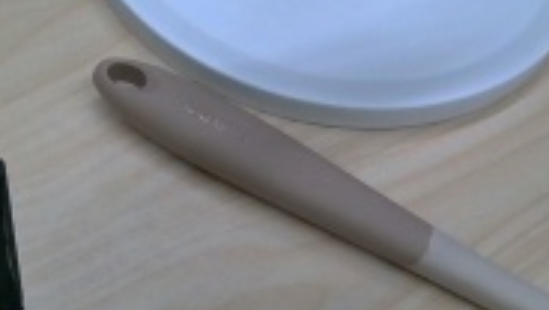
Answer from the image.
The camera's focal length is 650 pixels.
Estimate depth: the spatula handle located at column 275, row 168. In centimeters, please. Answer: 19.9
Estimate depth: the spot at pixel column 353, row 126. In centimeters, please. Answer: 22.5
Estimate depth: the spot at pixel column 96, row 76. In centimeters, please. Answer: 20.6
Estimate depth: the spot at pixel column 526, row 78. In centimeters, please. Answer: 24.4
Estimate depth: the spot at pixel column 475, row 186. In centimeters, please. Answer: 22.2
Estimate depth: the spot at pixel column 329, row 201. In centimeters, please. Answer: 19.7
